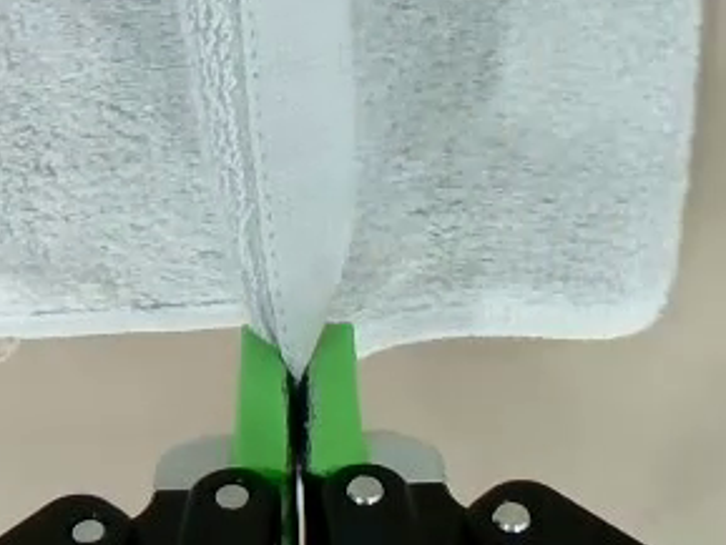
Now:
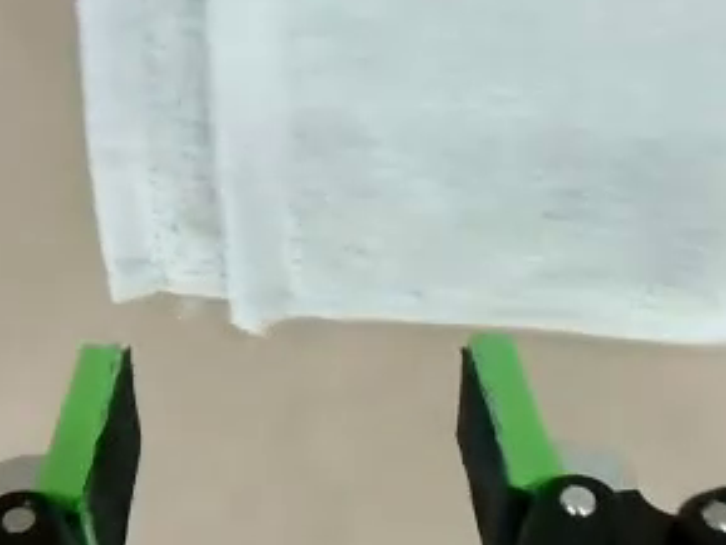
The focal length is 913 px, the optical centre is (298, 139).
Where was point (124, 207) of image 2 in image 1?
out of view
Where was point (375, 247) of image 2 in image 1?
[190, 269]
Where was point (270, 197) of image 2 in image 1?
[65, 225]
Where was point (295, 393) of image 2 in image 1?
[131, 429]
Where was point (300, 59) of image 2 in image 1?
[74, 69]
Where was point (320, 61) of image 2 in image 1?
[96, 70]
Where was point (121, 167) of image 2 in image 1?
out of view
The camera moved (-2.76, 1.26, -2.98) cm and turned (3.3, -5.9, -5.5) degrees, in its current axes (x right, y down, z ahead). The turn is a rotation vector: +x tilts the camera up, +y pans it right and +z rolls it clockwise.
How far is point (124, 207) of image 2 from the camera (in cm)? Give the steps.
Match in image 1: out of view, so can't triangulate
Depth by eye ≈ 24.9 cm
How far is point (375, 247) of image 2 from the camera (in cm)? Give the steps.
Match in image 1: (190, 269)
Lens distortion: small
With the camera's turn undone = (190, 269) rotated by (-3.3, 5.9, 5.5) degrees = (269, 315)
Shift in x = 269 - 375 = -106 px
Pixels from centre = 269 - 298 = -29 px
Depth = (focal length · move right - pixels from centre · move ahead) / shift = (913 · (-2.76) - (-29) · (-2.98)) / (-106) = (-2519.88 - 86.42) / (-106) = -2606.3 / (-106) = 24.6 cm
